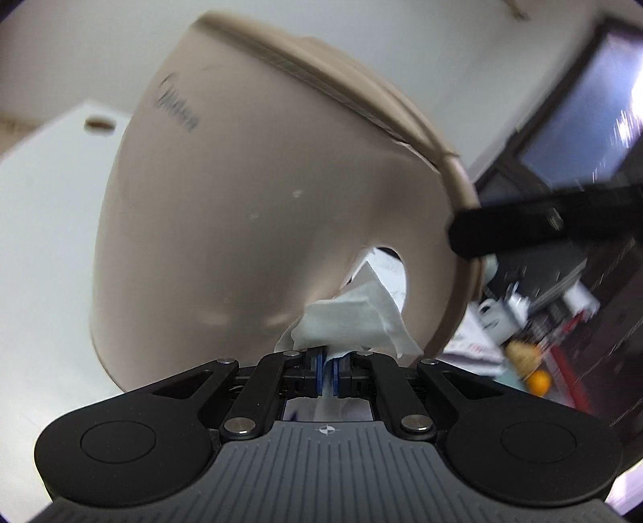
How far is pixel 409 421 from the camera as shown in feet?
0.199

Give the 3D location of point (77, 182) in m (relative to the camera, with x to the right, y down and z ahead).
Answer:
(-0.301, -0.110, 0.271)

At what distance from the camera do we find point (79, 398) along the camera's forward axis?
0.495ft

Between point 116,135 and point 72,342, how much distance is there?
15.14 inches

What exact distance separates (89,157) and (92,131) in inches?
3.57

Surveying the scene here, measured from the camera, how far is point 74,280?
20.6cm

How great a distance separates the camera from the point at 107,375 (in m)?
0.177

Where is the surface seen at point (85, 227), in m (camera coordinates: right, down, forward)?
(-0.251, -0.046, 0.247)

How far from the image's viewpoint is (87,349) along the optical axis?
180mm

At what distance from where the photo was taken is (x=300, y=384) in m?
0.096

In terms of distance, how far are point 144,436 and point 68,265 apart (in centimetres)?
26.0

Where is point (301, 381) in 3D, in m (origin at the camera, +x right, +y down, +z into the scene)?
(-0.006, 0.037, 0.096)

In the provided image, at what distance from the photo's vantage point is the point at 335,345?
119mm

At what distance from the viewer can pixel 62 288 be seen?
0.632 feet

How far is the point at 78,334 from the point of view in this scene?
0.181m
